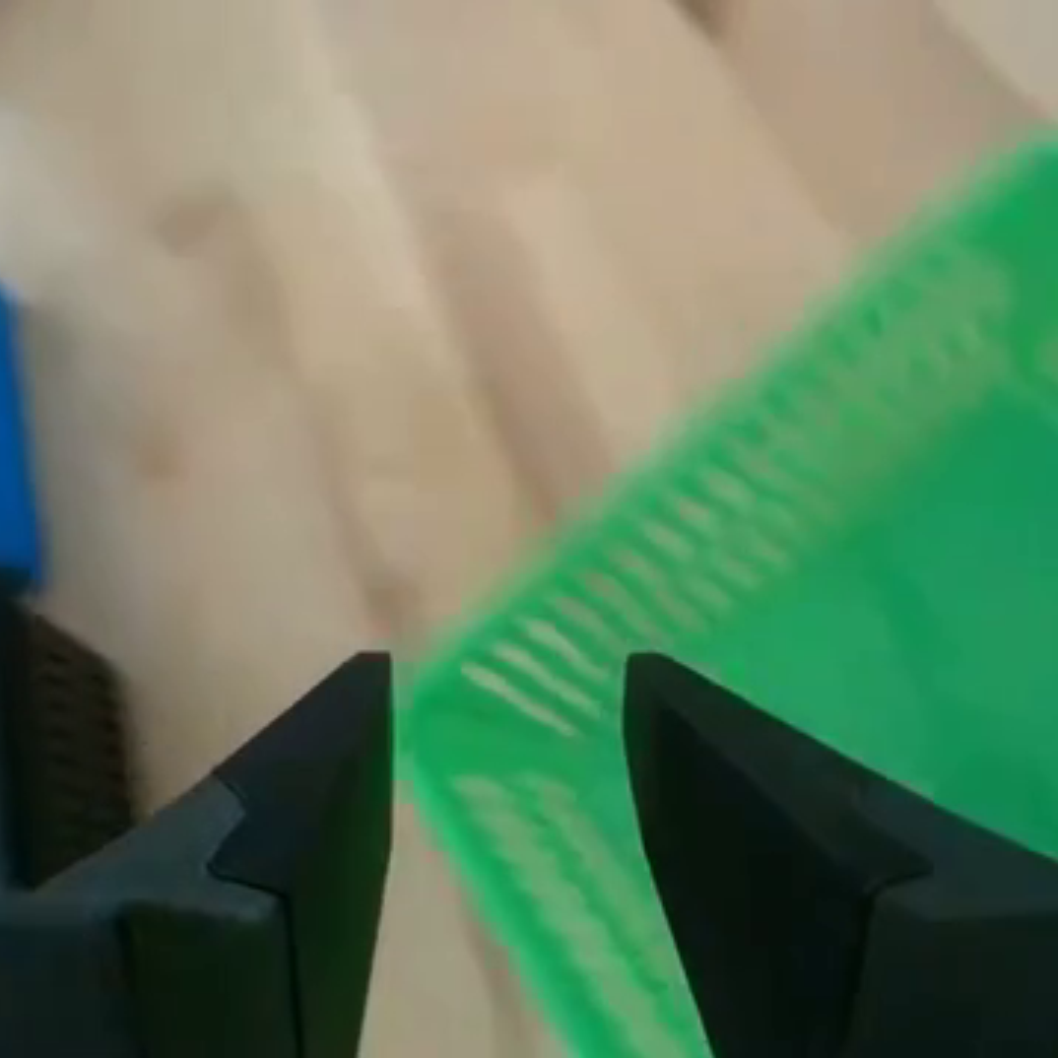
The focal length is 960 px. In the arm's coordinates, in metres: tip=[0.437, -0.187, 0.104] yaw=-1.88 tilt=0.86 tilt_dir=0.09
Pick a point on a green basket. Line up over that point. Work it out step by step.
Green basket: at (947, 595)
Spot straight below the gripper: (682, 823)
Gap right in the picture: about 0.056 m
Gap up in the picture: about 0.039 m
Picture right, in the arm's axes = (cos(yaw), sin(yaw)) = (cos(-1.88), sin(-1.88)) = (-0.304, -0.953)
Picture up, in the arm's axes = (-sin(yaw), cos(yaw)) = (0.953, -0.304)
Move = gap right * picture right + gap up * picture up = 0.056 * (-0.304, -0.953) + 0.039 * (0.953, -0.304) = (0.020, -0.065) m
Target = tip + move = (0.437, -0.187) + (0.020, -0.065) = (0.457, -0.252) m
Length of the move = sqrt(0.020^2 + (-0.065)^2) = 0.068 m
Already lined up (within 0.02 m)? 0.068 >= 0.02, so no
